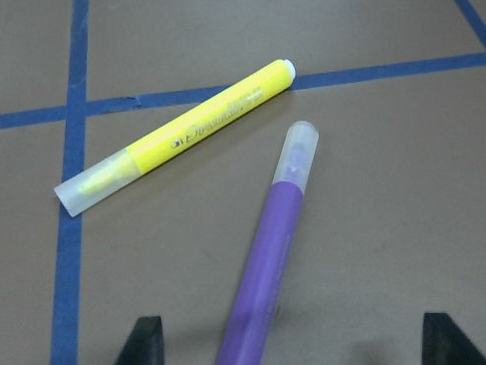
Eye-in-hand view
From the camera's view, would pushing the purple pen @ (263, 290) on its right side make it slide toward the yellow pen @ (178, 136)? Yes
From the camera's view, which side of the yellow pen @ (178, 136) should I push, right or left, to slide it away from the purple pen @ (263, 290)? Right
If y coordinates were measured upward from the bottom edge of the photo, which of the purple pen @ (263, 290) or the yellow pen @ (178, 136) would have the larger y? The yellow pen
